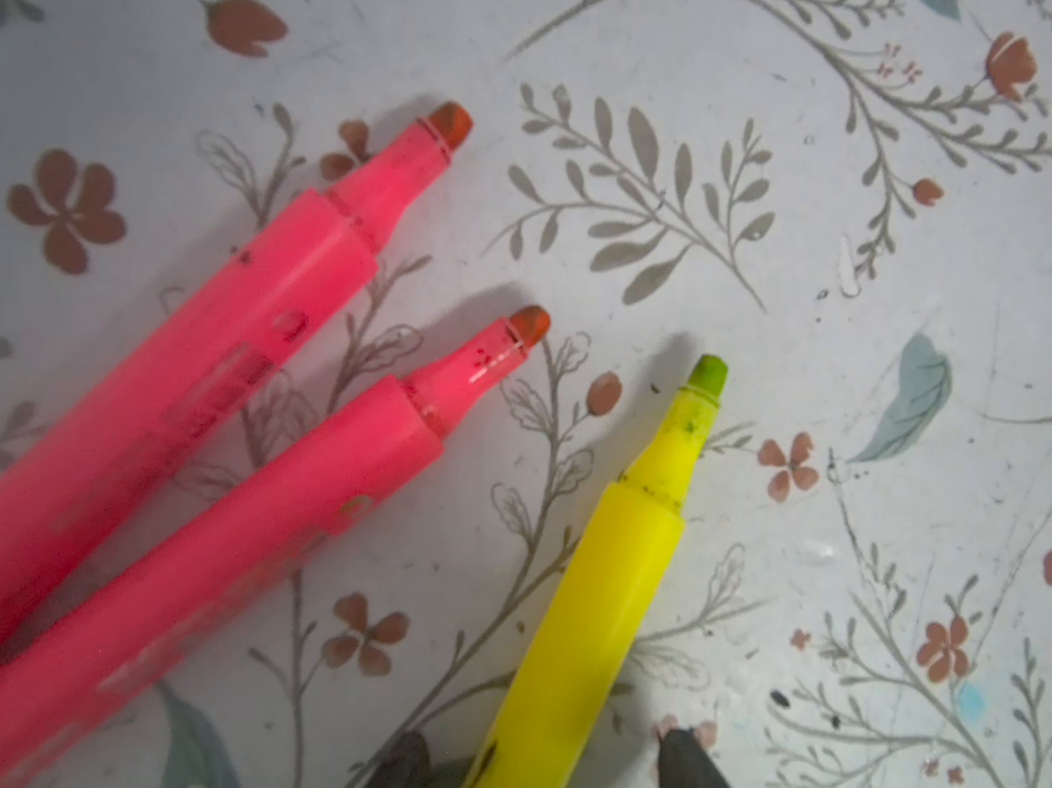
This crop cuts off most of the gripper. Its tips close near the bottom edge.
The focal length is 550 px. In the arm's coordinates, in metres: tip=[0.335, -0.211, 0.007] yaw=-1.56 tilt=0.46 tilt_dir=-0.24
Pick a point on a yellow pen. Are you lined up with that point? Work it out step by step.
Yellow pen: pixel (529, 755)
Going straight down, the gripper lands at: (547, 766)
Gap right in the picture ~ -0.004 m
Gap up in the picture ~ 0.005 m
Picture right, in the arm's axes = (cos(yaw), sin(yaw)) = (cos(-1.56), sin(-1.56)) = (0.011, -1.000)
Picture up, in the arm's axes = (-sin(yaw), cos(yaw)) = (1.000, 0.011)
Move = gap right * picture right + gap up * picture up = -0.004 * (0.011, -1.000) + 0.005 * (1.000, 0.011) = (0.005, 0.004) m
Target = tip + move = (0.335, -0.211) + (0.005, 0.004) = (0.340, -0.207) m
Distance to move = sqrt(0.005**2 + 0.004**2) = 0.006 m
Lined up (within 0.02 m)? 0.006 < 0.02, so yes
